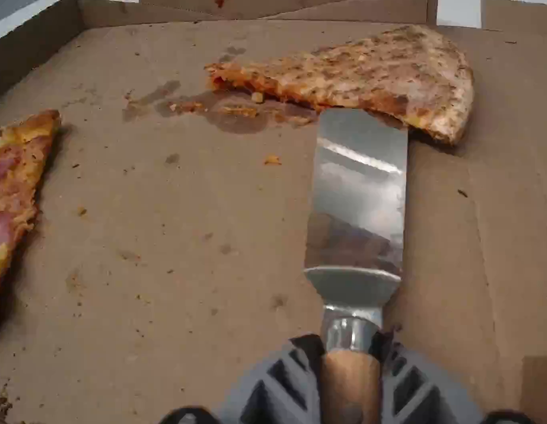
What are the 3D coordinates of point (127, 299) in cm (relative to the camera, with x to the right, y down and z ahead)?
(-6.9, 4.0, 18.5)

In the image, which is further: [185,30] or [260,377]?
[185,30]

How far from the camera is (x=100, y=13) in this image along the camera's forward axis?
461 millimetres

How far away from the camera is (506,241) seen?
0.17 meters

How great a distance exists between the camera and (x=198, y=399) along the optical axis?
147 mm

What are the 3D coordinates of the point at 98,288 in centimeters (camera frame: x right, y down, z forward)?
(-8.5, 3.6, 19.3)

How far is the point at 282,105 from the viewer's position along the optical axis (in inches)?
11.25

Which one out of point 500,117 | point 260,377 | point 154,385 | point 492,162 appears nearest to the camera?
point 260,377

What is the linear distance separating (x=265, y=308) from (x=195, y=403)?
0.05 metres

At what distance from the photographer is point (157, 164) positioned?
25.6 cm

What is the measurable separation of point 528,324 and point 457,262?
0.140 ft

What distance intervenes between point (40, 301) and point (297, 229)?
0.13 metres

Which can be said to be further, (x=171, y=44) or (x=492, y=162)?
(x=171, y=44)

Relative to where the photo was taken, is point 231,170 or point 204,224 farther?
point 231,170

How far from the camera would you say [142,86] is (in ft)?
1.11

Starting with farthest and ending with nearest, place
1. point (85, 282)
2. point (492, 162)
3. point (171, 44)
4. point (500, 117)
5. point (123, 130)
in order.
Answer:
point (171, 44)
point (123, 130)
point (500, 117)
point (492, 162)
point (85, 282)

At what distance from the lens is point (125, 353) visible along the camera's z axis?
165 millimetres

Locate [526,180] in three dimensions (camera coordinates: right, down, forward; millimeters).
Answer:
(146, -21, 203)

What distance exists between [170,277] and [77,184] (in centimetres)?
10.7

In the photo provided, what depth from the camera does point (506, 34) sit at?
0.34 meters

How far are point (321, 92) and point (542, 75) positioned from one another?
0.19 metres

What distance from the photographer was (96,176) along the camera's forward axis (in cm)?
25.6
